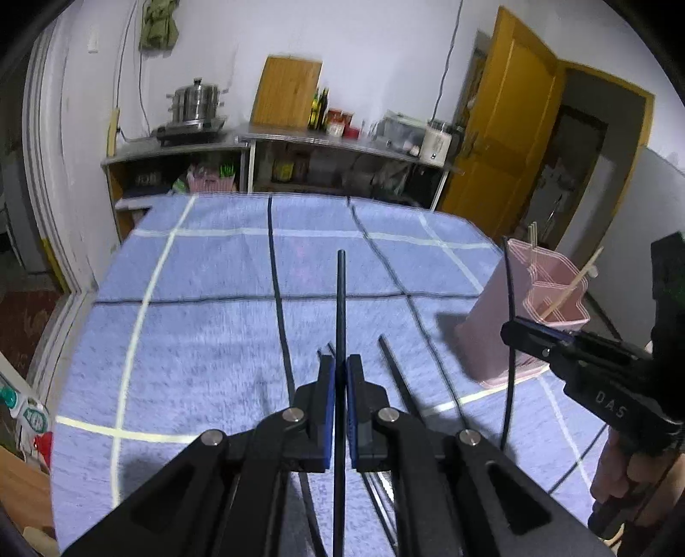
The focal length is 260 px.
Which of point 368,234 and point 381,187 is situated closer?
point 368,234

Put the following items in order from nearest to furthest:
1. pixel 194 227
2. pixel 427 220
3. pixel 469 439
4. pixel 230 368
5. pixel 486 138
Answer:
pixel 469 439
pixel 230 368
pixel 194 227
pixel 427 220
pixel 486 138

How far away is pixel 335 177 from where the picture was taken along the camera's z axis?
1455mm

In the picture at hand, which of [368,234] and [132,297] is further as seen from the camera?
[368,234]

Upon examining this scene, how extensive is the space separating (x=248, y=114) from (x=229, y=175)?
0.508 metres

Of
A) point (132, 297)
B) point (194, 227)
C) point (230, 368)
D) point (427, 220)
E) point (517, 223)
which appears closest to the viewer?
point (230, 368)

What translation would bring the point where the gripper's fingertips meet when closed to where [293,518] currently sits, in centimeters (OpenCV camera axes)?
(-3.3, 12.9, 0.9)

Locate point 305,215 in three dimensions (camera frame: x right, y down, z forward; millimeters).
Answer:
(-59, -143, 460)

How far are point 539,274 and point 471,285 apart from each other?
157 mm

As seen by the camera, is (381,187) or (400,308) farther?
(381,187)

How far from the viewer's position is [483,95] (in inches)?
39.44

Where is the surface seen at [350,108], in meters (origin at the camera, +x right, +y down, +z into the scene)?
(0.072, -1.098, 1.274)

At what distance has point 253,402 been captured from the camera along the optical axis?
205 millimetres

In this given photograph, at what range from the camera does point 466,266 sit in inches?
17.82

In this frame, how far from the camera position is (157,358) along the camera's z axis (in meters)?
0.205

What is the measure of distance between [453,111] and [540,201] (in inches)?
95.30

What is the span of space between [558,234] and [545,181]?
893 millimetres

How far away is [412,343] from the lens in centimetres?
28.9

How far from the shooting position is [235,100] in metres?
1.092

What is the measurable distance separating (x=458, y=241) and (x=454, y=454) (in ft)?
1.774

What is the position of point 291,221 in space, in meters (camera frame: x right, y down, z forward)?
(-0.080, -0.125, 0.437)

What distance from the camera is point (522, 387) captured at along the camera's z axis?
26.2 cm

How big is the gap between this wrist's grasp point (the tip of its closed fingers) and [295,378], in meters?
0.116

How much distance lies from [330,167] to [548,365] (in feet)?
4.740

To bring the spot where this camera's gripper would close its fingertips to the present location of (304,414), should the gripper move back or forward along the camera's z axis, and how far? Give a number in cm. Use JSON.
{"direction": "back", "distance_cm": 5.1}

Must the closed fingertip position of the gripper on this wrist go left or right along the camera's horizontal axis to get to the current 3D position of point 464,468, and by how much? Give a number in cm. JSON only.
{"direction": "right", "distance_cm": 3.3}

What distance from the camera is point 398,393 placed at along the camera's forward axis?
24.0 cm
